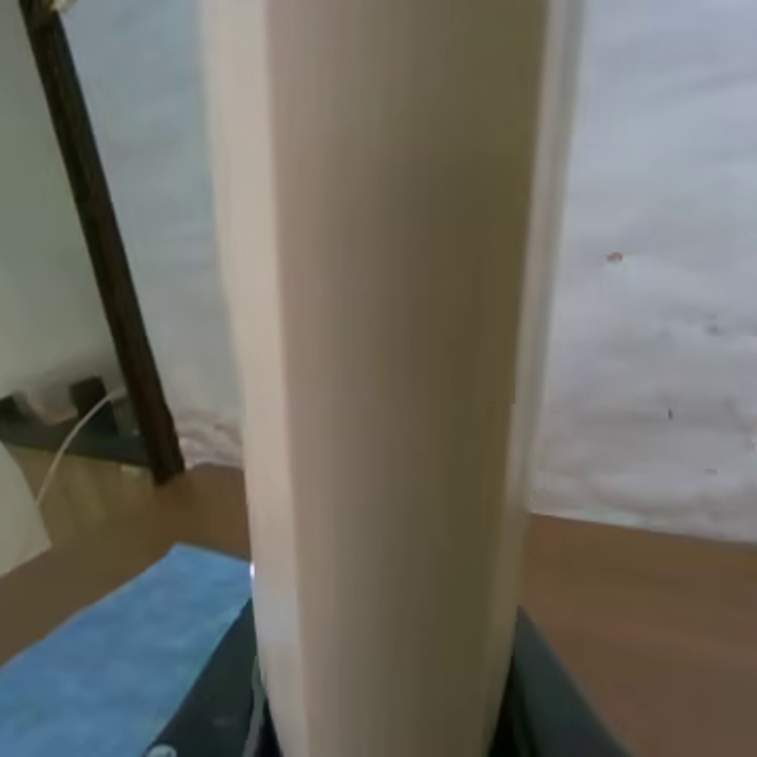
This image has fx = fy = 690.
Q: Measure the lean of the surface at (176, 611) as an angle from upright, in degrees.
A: 90 deg
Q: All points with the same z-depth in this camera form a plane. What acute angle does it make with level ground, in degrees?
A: 73 deg
